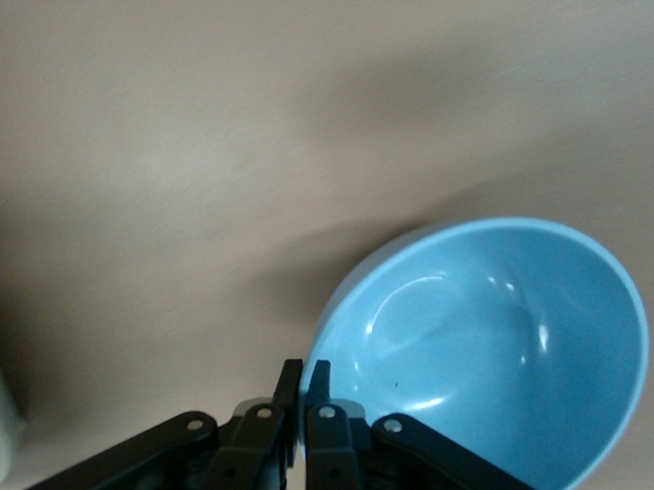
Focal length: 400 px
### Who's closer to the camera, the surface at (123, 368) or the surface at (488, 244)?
the surface at (488, 244)

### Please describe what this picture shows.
The picture shows a black gripper with its fingers at the rim of a glossy light blue bowl, against a plain greyish-beige surface.

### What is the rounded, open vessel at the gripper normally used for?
It is normally used for holding or serving food.

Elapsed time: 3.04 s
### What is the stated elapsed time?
3.04 seconds

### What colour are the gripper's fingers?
The gripper's fingers are black.

